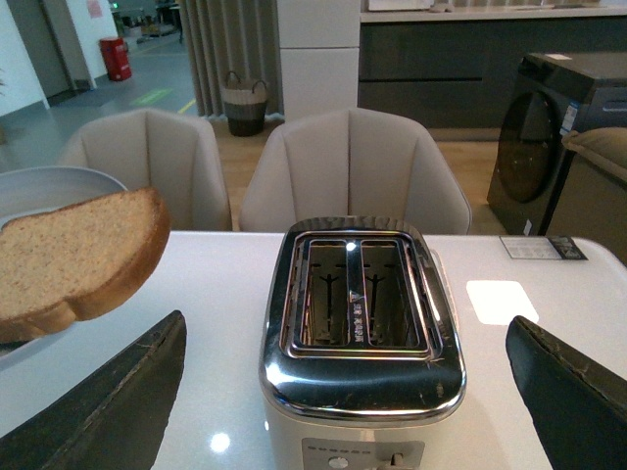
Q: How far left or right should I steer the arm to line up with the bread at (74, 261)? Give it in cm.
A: 14.9 cm to the left.
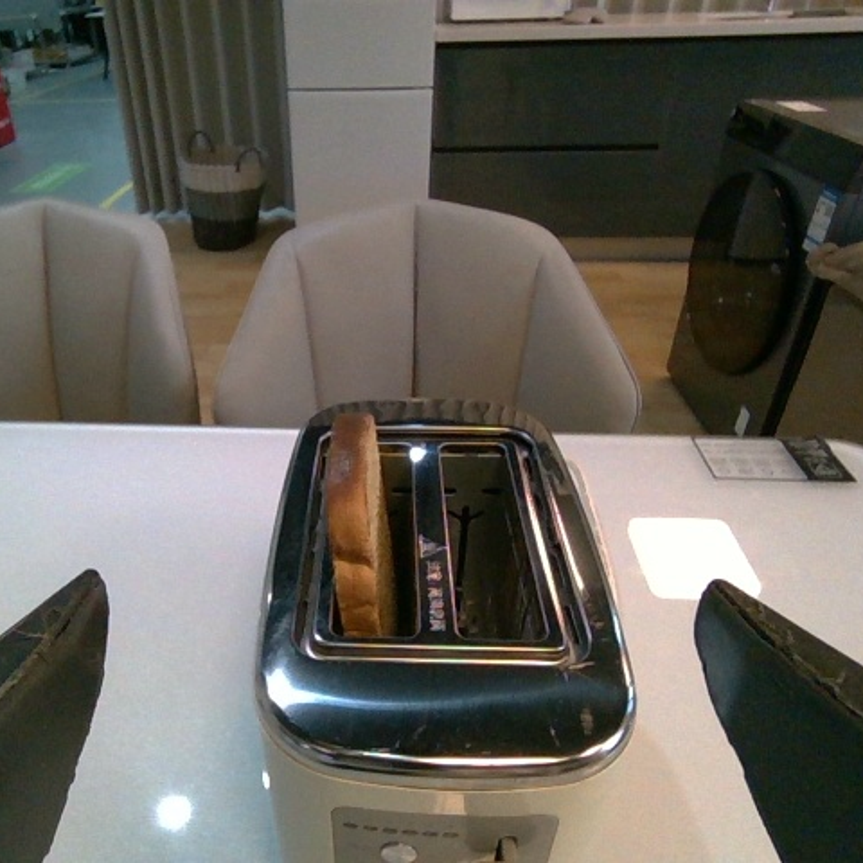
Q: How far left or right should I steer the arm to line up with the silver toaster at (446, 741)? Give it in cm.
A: 2.9 cm to the right.
